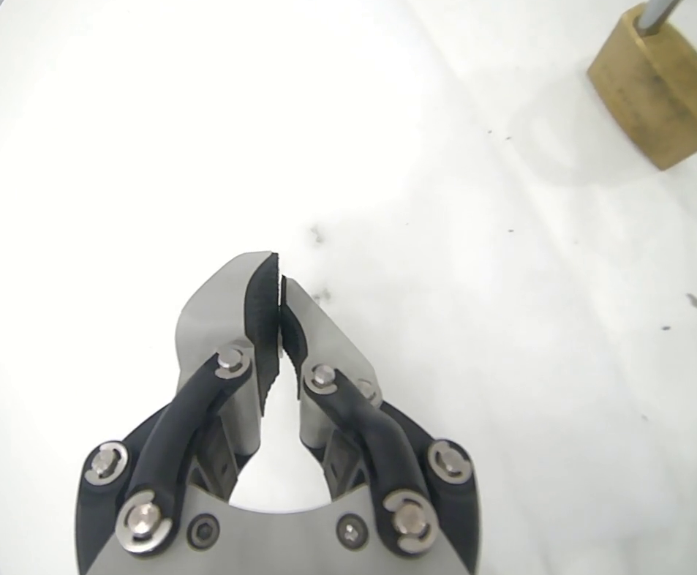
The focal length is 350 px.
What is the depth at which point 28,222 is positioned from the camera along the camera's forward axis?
0.694 ft

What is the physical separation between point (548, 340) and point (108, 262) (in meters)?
0.22

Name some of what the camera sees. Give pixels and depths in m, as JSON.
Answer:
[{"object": "brass padlock", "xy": [659, 95], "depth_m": 0.111}]

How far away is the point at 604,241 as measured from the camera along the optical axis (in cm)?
13.3

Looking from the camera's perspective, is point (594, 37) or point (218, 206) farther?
point (218, 206)

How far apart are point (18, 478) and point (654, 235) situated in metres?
0.38

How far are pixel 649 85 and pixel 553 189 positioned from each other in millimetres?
39

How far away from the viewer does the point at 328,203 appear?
0.16 m

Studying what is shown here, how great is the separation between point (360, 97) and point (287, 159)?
4.2 centimetres

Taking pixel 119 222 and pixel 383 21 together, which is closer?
pixel 383 21

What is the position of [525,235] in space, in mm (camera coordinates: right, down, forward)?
(65, -19, 139)

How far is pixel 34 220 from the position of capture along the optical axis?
0.689 ft

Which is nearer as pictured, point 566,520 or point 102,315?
point 566,520

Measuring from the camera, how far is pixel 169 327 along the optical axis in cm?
17.7

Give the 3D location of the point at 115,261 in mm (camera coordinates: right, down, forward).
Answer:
(-138, -16, 189)

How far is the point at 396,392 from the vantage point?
14.8cm

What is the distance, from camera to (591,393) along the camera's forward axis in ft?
0.44

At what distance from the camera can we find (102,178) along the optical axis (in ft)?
0.64
